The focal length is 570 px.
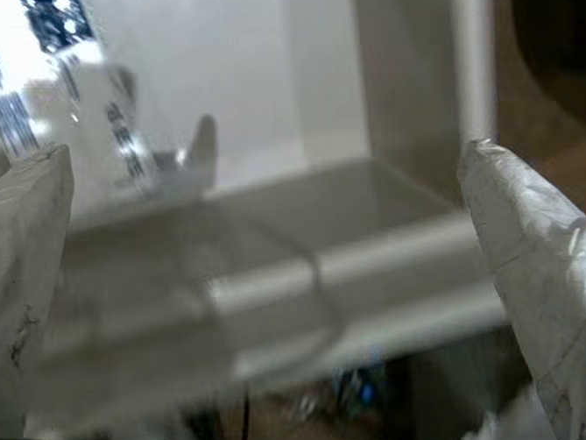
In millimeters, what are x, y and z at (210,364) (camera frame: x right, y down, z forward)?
(-44, 76, 300)

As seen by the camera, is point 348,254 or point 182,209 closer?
point 348,254

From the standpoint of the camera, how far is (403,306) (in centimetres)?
32.5

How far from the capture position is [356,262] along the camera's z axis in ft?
1.174

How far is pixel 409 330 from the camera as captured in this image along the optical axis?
12.32 inches

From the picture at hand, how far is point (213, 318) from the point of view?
1.091 ft

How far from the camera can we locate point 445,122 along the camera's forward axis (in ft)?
1.192

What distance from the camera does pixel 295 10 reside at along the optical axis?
0.440 meters

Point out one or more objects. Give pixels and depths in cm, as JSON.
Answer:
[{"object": "packet", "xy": [36, 43], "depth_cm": 38.6}]

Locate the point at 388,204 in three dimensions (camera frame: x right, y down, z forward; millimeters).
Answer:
(65, -11, 406)

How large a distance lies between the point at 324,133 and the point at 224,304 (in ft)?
0.666

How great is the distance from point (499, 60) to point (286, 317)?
771 millimetres

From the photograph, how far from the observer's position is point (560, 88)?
100.3 cm

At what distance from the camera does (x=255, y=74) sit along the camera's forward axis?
449 mm

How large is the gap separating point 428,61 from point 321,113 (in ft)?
0.422

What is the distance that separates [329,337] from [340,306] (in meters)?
0.028

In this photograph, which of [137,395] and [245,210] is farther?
[245,210]
